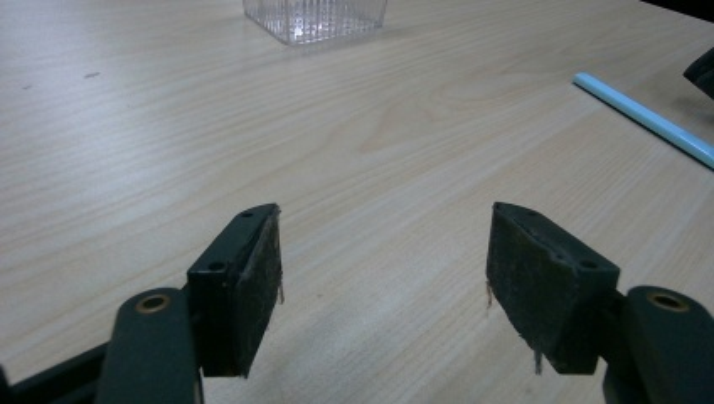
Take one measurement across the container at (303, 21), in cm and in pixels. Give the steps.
Real span: about 10.8 cm
Edge pixels: (255, 21), (383, 21)
Apparent span = 383 - 255 = 128 px
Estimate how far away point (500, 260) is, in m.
0.09
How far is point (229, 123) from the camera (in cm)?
20.1
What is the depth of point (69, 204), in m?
0.15
